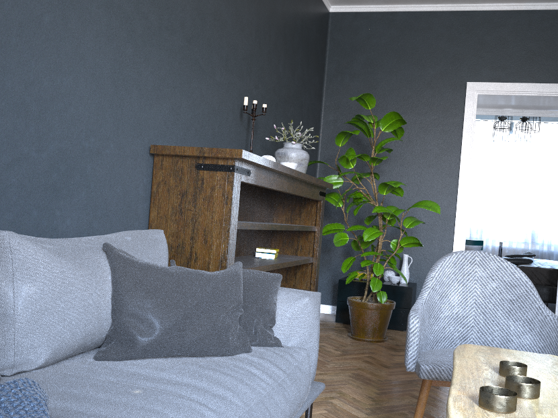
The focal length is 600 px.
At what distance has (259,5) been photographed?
159 inches

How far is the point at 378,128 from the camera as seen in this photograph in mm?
5714

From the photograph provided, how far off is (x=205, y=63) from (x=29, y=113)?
4.66ft

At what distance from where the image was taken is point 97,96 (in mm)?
2396

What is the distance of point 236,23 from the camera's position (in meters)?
3.69

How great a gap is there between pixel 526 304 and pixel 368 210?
11.1 ft

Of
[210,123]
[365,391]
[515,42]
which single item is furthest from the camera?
[515,42]

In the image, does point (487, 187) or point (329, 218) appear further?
point (487, 187)

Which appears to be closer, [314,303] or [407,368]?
[407,368]

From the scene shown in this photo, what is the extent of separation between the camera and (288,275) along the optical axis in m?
4.47

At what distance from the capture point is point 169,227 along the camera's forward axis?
277 cm

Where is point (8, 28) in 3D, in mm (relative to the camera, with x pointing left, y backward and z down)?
(850, -1930, -567)

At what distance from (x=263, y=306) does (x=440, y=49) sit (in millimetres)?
4190

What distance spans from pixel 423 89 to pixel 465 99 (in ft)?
1.30

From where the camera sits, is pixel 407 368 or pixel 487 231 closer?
pixel 407 368

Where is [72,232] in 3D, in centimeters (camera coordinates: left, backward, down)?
(78, -230, 9)

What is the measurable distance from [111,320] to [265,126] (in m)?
2.70

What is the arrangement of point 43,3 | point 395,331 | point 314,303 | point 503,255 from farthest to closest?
1. point 503,255
2. point 395,331
3. point 314,303
4. point 43,3

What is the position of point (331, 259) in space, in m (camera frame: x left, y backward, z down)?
(-0.51, -5.80, 0.49)

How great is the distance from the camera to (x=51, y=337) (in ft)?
5.34

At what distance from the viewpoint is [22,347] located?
1592 mm

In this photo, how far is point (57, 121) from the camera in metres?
2.18

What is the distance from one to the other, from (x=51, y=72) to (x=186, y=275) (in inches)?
34.5
